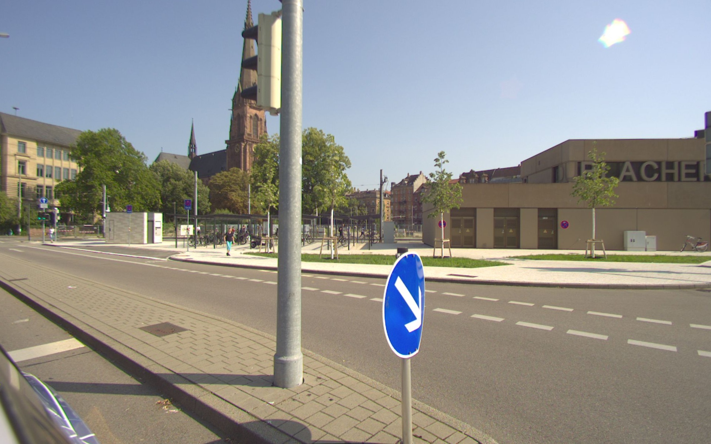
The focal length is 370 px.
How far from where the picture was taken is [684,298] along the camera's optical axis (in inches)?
317

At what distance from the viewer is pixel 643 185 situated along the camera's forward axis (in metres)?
25.2

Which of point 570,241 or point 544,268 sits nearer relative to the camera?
point 544,268

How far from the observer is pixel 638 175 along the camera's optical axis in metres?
25.5

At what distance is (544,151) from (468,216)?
29.8 ft

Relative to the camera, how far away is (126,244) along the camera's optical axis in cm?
3313

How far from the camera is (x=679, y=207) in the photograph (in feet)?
82.1

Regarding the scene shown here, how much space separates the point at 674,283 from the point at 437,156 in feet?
38.1

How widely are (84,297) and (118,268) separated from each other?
7.51 m

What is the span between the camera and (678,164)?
25.0 m

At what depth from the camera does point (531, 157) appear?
31791mm

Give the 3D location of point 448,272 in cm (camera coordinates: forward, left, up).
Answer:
(1221, -325, -168)

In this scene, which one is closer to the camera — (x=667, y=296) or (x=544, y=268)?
(x=667, y=296)

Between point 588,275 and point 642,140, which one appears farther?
point 642,140

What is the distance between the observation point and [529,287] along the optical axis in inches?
383

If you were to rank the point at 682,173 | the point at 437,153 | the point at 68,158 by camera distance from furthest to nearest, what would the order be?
the point at 68,158, the point at 682,173, the point at 437,153

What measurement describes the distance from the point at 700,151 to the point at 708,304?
24.7 meters

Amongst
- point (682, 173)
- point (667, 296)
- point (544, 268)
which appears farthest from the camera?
point (682, 173)

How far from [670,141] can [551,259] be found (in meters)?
15.0

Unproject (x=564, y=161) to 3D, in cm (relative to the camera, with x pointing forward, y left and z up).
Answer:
(2615, -1519, 409)

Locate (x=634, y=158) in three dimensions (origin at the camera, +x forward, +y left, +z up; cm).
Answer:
(2527, -1948, 415)

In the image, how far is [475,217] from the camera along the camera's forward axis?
26371 millimetres

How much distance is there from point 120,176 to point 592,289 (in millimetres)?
84170
